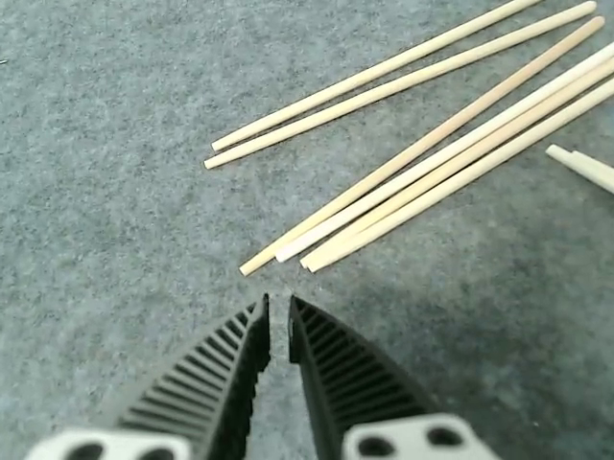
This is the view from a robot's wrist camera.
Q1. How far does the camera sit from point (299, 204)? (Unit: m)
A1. Roughly 0.187 m.

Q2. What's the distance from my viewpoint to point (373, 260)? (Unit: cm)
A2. Depth: 17.1 cm.

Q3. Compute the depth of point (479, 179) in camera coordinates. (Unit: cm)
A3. I'd say 17.4 cm.

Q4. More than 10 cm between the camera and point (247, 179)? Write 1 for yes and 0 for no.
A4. 1

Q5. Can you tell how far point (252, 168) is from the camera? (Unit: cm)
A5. Estimated at 20.0 cm.

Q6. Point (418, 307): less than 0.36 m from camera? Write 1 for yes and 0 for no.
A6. 1

